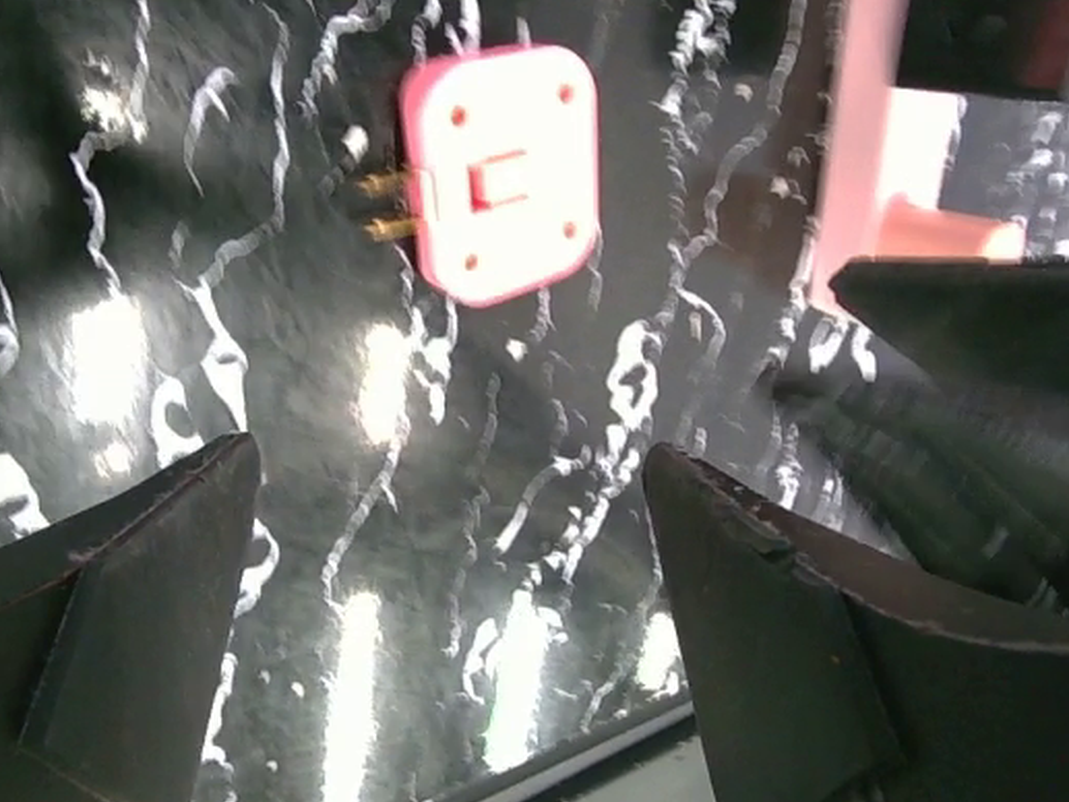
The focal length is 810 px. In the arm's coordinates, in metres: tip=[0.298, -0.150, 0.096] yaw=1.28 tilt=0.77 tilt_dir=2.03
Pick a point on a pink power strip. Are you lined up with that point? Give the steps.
Pink power strip: pixel (890, 135)
Where the gripper would land if lowered straight down: (268, 335)
Gap right in the picture ~ 0.236 m
Gap up in the picture ~ 0.045 m
Picture right, in the arm's axes = (cos(yaw), sin(yaw)) = (cos(1.28), sin(1.28)) = (0.287, 0.958)
Picture up, in the arm's axes = (-sin(yaw), cos(yaw)) = (-0.958, 0.287)
Move = gap right * picture right + gap up * picture up = 0.236 * (0.287, 0.958) + 0.045 * (-0.958, 0.287) = (0.025, 0.239) m
Target = tip + move = (0.298, -0.150) + (0.025, 0.239) = (0.323, 0.089) m
Length of the move = sqrt(0.025**2 + 0.239**2) = 0.240 m
Lined up (within 0.02 m)? 0.240 >= 0.02, so no
